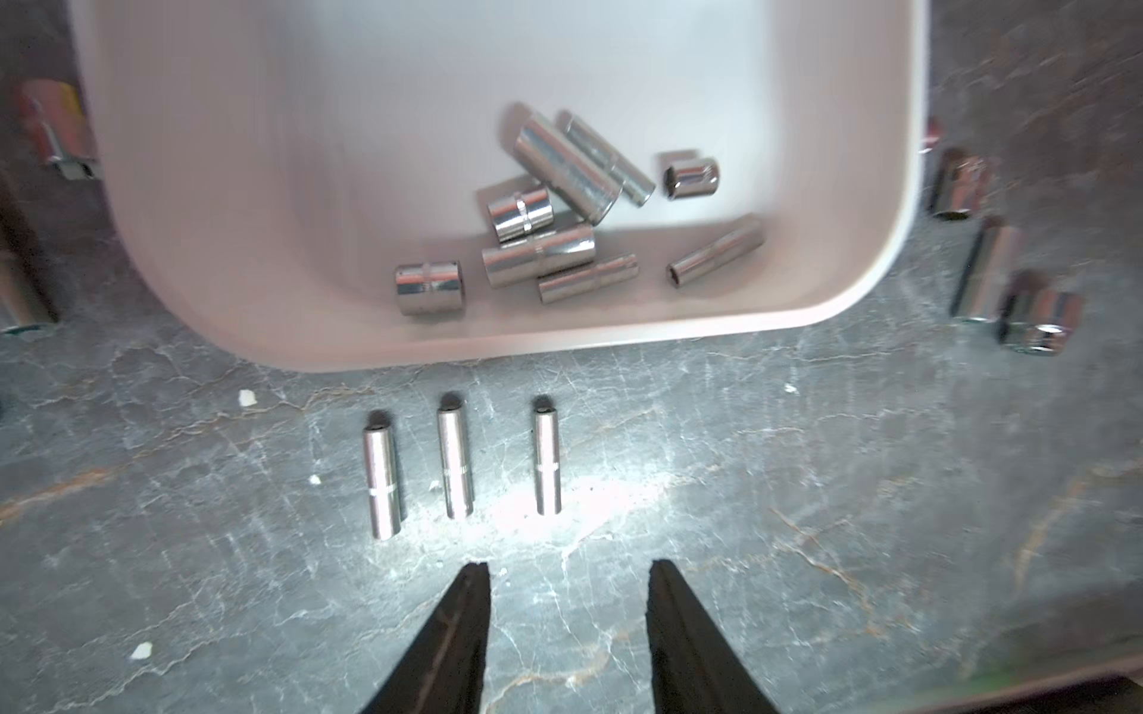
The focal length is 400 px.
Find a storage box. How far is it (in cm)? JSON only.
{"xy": [216, 185], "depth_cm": 12.7}
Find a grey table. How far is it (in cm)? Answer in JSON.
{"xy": [805, 494], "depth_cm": 21.9}
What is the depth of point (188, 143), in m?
0.118
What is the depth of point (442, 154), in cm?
17.2
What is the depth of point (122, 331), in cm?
16.4
